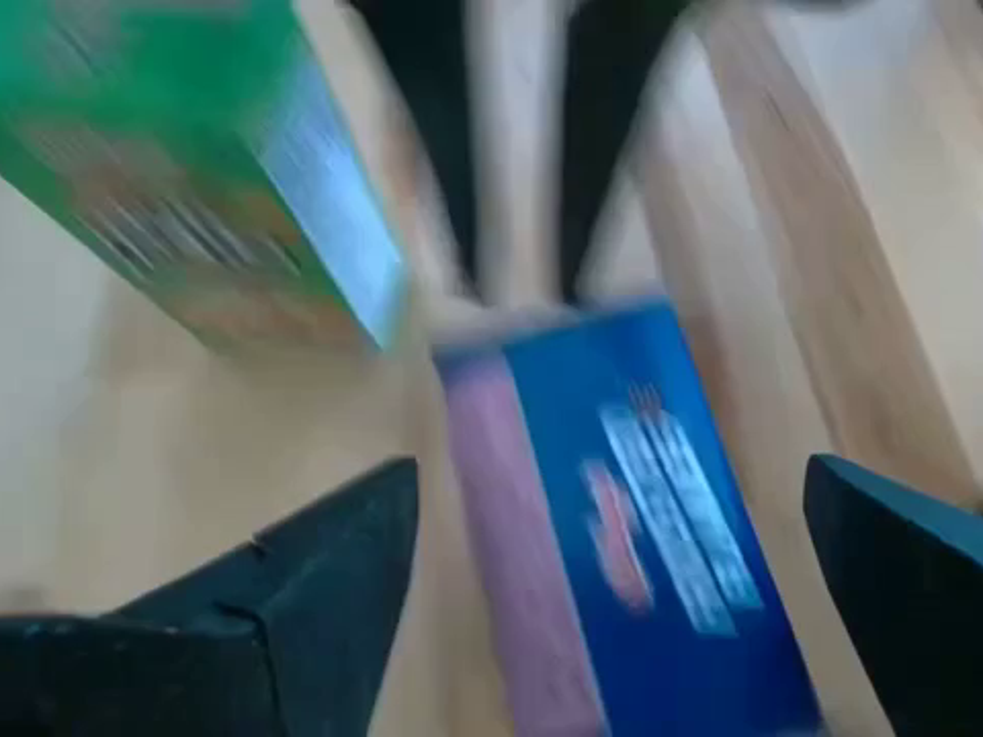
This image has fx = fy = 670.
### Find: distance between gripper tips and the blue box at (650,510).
Approx. 1.0cm.

